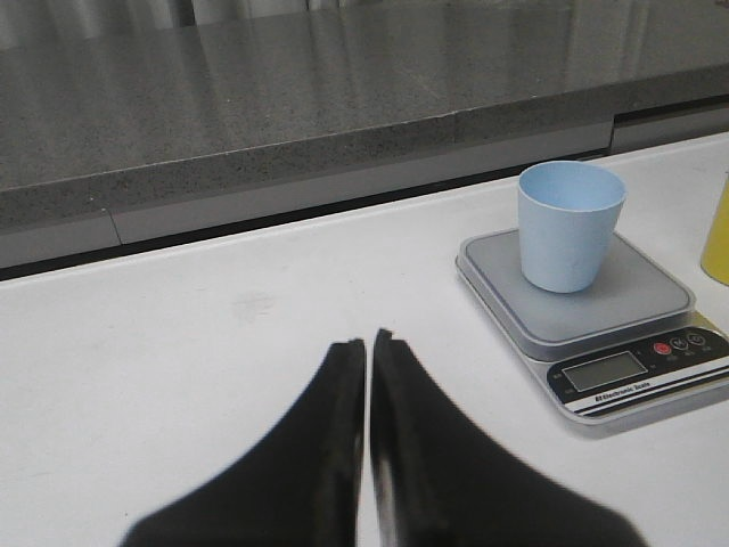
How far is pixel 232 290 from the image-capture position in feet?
1.736

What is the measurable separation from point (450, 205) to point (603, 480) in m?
0.345

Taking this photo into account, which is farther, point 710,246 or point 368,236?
point 368,236

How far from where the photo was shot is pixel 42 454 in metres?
0.391

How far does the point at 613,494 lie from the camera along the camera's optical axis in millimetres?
339

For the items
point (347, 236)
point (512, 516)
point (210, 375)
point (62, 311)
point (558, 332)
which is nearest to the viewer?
point (512, 516)

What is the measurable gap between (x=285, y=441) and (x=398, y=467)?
0.054 ft

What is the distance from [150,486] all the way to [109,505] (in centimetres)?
2.6

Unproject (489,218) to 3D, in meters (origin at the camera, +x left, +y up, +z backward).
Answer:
(-0.134, 0.032, -0.604)

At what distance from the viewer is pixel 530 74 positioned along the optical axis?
2.266 feet

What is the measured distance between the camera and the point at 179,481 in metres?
0.366

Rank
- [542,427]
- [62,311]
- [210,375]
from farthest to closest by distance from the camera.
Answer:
[62,311], [210,375], [542,427]

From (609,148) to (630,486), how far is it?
48.4 cm

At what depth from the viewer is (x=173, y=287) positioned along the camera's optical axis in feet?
1.766

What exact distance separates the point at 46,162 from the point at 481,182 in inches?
18.81

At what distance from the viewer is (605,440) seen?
0.370 m

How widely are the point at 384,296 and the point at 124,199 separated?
0.905ft

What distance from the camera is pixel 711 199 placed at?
0.603 metres

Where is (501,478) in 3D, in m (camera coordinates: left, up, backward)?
(-0.016, -0.027, -0.066)

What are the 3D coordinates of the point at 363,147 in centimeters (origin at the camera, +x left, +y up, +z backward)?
(0.2, 10.7, -59.4)

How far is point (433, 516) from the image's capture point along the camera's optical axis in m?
0.058

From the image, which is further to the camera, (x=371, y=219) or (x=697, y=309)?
(x=371, y=219)

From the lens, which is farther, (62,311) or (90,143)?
(90,143)
